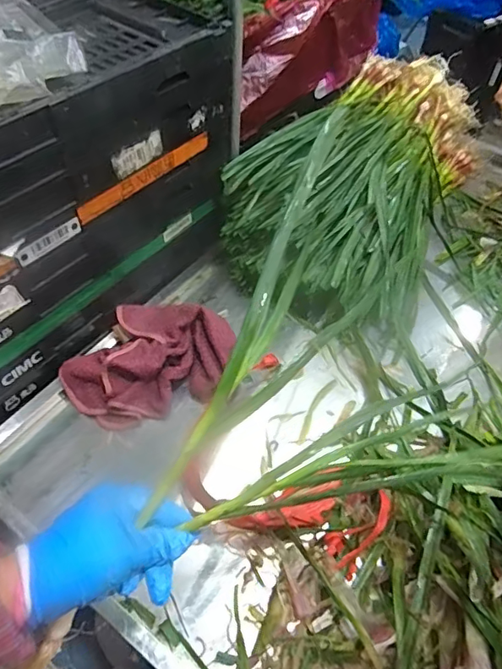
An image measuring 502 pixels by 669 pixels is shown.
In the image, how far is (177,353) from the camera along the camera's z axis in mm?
677

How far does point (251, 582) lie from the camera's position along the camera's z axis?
0.550 meters

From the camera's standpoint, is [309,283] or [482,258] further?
[482,258]

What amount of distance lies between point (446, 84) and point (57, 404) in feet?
2.674

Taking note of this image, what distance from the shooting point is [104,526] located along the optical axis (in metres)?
0.369

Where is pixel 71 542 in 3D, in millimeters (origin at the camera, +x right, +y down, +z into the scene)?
(-127, 147, 363)

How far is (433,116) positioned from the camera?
2.876ft

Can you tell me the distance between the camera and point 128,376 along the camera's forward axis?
64.8 centimetres

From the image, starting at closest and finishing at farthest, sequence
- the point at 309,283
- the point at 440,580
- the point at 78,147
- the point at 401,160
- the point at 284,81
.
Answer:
the point at 440,580 < the point at 78,147 < the point at 309,283 < the point at 401,160 < the point at 284,81

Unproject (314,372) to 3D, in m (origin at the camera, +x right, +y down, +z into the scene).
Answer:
(0.087, 0.052, 0.705)

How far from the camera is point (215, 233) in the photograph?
808mm

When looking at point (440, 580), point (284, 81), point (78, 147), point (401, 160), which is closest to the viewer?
point (440, 580)

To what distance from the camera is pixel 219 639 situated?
511 millimetres

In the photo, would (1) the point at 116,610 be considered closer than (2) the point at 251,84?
Yes

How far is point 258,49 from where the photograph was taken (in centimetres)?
86.8

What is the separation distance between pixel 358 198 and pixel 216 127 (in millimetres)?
234

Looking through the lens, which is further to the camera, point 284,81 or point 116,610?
point 284,81

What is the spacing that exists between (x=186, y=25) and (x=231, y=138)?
0.166 meters

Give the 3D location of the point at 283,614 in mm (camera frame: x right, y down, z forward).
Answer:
(33, 283, 519)

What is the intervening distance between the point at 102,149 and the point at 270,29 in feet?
1.521

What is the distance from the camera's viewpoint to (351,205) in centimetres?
74.9

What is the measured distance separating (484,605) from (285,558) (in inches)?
8.10

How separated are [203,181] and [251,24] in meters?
0.302
